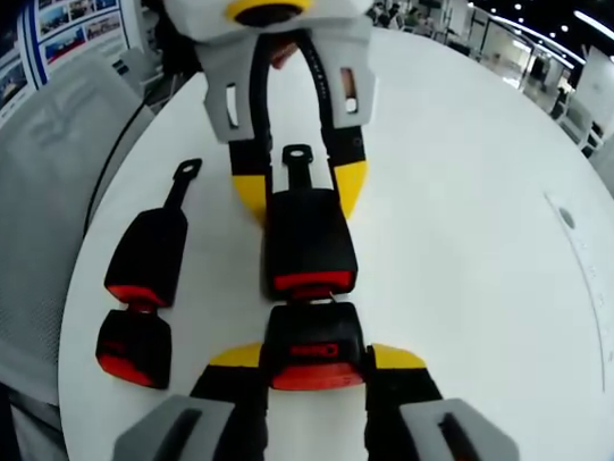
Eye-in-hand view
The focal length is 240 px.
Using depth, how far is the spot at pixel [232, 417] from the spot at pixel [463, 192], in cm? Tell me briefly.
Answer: Around 25.0cm, point to point.
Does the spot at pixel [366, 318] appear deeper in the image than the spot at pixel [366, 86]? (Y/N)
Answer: Y
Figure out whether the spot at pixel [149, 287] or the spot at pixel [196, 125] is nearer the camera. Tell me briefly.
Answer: The closer one is the spot at pixel [149, 287].
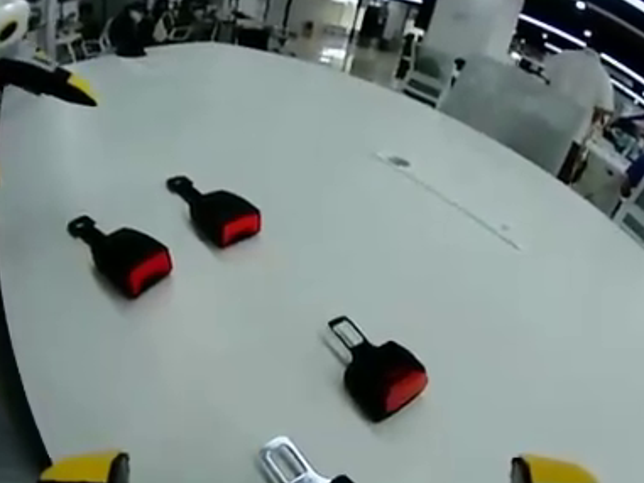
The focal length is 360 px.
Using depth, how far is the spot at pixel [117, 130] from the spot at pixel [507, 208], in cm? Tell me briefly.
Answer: Around 69.7cm, point to point.
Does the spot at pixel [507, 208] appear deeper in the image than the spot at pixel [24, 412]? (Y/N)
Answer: Y
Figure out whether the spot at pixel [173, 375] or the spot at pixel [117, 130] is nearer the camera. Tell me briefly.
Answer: The closer one is the spot at pixel [173, 375].
